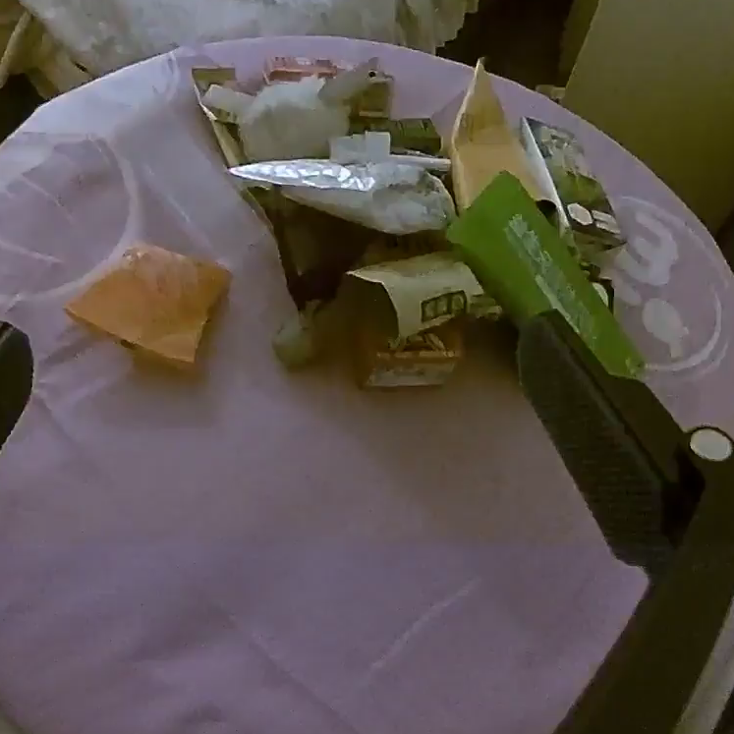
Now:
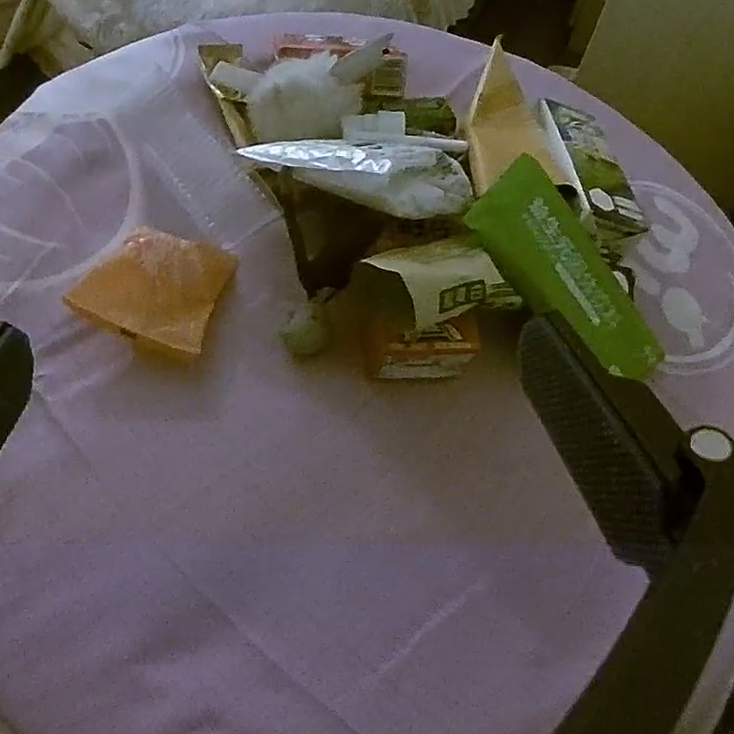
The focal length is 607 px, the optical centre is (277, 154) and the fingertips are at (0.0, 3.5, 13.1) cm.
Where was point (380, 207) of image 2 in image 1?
[367, 223]
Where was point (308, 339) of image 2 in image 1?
[299, 349]
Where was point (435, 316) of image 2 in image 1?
[418, 326]
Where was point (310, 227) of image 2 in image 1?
[299, 242]
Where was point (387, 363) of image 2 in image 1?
[374, 371]
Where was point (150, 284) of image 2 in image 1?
[149, 296]
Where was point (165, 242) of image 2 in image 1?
[162, 256]
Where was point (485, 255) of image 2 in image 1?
[467, 268]
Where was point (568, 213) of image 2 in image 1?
[547, 228]
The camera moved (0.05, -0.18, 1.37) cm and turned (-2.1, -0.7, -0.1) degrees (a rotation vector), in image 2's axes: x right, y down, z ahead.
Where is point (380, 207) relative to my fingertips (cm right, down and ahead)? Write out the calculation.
Match in image 1: (367, 223)
Lens distortion: small
Without the rotation = (367, 223) rotated by (2.1, 0.7, 0.1) degrees = (374, 201)
Shift in x = 374 − 380 = -6 px, too small to triangulate
Depth by eye ≈ 27.6 cm
Right of the camera = (x − centre x) × depth / focal length = (380 − 277) × 27.6 / 607 = 4.7 cm
Down from the camera = (y − centre y) × depth / focal length = (207 − 154) × 27.6 / 607 = 2.4 cm
From the fingertips = (right, down, depth) − fingertips = (4.7, 2.4, 27.6) − (0.0, 3.5, 13.1) = (4.7, -1.1, 14.5) cm
Between the fingers? no
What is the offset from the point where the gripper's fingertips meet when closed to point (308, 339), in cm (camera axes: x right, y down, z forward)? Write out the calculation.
Match in image 1: (299, 349)
Lens distortion: too large to triangulate
Depth by eye ≈ 28.1 cm
Right of the camera ≈ 1.5 cm
Down from the camera ≈ 8.8 cm
From the fingertips = (right, down, depth) − fingertips = (1.5, 8.8, 28.1) − (0.0, 3.5, 13.1) = (1.5, 5.3, 15.0) cm
Between the fingers? no
